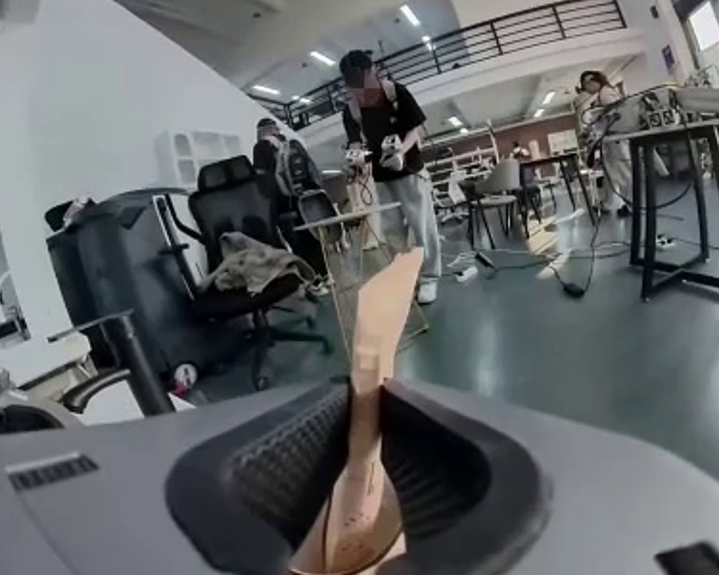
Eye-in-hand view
the spot at [269, 284] observed depth	1.25m.
farther from camera (the spot at [223, 190] vs the spot at [579, 16])	The spot at [579, 16].
range to the spot at [426, 315]	1.60m.
distance from camera to the spot at [476, 81]	4.23m.
real distance the spot at [269, 284] to the spot at [476, 81]	5.41m.
depth to the spot at [486, 68]	4.02m.
